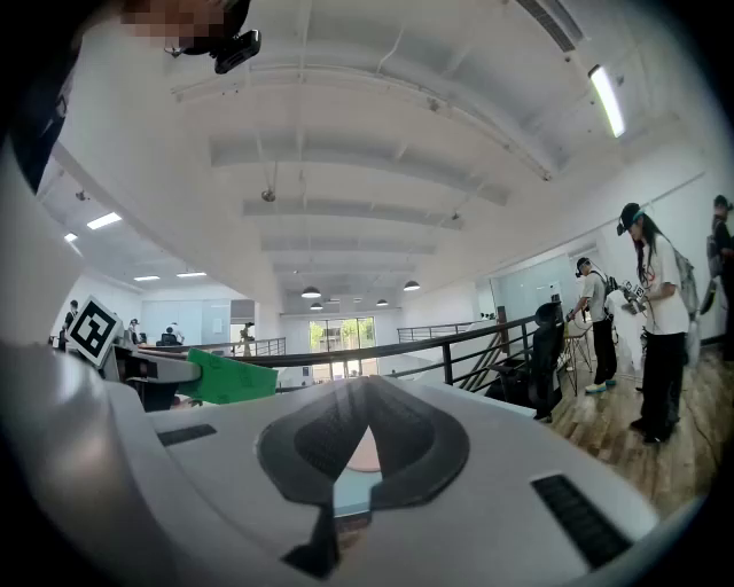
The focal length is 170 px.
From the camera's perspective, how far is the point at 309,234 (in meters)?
4.094

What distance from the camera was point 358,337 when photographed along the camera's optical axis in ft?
23.572

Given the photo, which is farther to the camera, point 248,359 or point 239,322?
point 239,322

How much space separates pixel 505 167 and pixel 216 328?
8785mm

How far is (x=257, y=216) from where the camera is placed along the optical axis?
3.293 metres

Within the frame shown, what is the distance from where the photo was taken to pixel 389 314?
24.808 ft

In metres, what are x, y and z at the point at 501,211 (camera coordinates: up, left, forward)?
(1.967, -3.246, 3.375)

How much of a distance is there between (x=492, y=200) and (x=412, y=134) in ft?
8.014

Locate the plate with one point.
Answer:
[361, 454]

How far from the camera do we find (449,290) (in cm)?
548.8

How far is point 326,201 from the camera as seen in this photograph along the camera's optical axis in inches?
133.87

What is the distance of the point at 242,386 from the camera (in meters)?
0.206

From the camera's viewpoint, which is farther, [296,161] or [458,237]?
[458,237]

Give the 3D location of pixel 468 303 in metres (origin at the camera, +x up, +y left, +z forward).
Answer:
(-0.335, -2.995, 4.759)

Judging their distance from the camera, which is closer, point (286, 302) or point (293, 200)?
point (293, 200)

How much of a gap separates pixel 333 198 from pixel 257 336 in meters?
4.807

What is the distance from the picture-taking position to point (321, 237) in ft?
15.635

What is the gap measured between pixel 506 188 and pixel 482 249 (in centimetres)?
163.6
